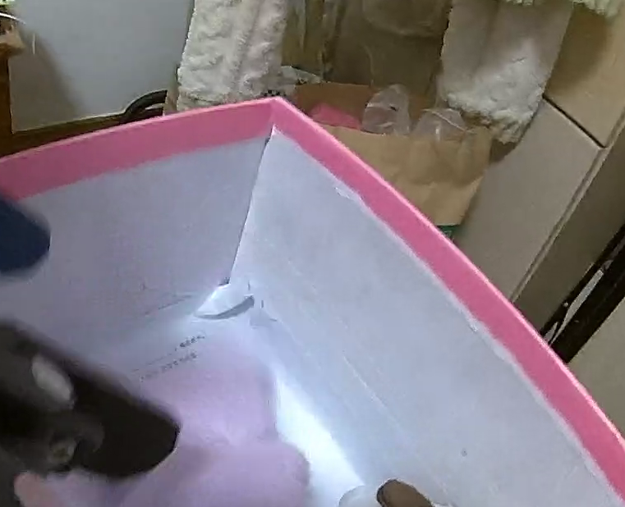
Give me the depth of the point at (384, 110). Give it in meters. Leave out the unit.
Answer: 0.953
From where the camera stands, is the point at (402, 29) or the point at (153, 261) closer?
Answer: point at (153, 261)
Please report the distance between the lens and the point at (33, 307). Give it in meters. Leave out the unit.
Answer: 0.193
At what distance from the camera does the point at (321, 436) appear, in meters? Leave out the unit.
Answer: 0.238
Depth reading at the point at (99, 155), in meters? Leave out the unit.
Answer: 0.174
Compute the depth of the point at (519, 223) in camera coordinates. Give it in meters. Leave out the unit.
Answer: 1.082
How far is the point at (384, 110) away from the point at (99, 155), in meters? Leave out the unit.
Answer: 0.824
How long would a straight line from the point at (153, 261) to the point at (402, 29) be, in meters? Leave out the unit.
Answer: 1.027
